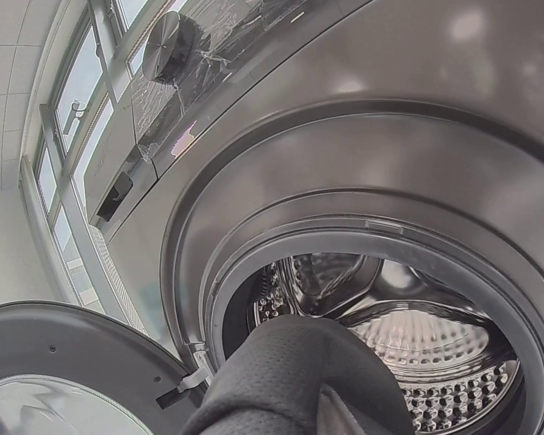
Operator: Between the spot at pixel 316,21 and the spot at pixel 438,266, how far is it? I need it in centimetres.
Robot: 15.3 cm
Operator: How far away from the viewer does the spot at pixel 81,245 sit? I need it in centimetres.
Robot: 227.8 cm
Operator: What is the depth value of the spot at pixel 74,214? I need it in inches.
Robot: 91.5 in
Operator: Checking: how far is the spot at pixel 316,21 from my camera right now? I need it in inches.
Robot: 5.1 in
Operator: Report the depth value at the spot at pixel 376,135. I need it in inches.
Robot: 5.3 in
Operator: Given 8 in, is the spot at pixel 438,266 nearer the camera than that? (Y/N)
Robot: Y
